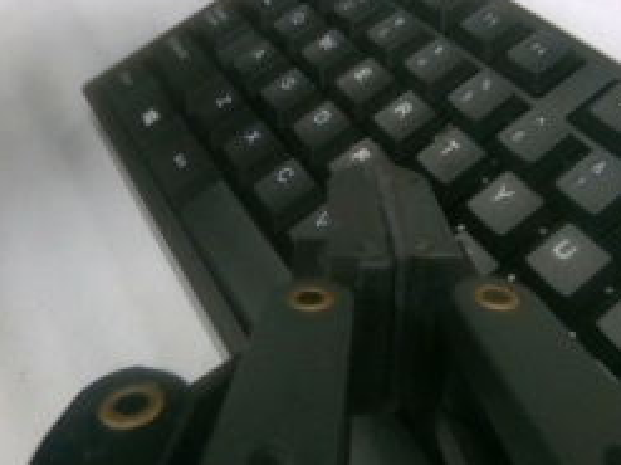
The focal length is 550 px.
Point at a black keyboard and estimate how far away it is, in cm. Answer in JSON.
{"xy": [358, 61], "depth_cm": 16.9}
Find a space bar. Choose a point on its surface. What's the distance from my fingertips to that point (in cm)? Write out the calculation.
Where the fingertips would meet: pixel (366, 203), depth ~ 11.2 cm
Space bar: pixel (245, 265), depth ~ 13.9 cm
Ahead = object depth - fingertip depth = 13.9 - 11.2 = 2.7 cm
Right of the fingertips ~ -2.9 cm
Down from the fingertips ~ 1.7 cm
Total distance = sqrt(ahead**2 + right**2 + down**2) = sqrt(2.7**2 + (-2.9)**2 + 1.7**2) = 4.3 cm
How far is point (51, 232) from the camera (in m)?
0.18
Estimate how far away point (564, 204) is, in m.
0.13
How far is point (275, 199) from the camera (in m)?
0.15
